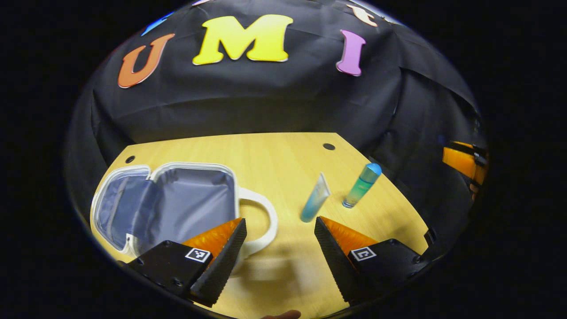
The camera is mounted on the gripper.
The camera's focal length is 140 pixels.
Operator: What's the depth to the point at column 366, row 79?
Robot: Depth: 46.3 centimetres.
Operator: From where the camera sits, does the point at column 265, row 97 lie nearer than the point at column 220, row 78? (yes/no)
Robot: no
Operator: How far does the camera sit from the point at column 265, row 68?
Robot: Looks like 38.8 centimetres.
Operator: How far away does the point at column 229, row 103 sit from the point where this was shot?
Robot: Roughly 44.9 centimetres from the viewpoint.
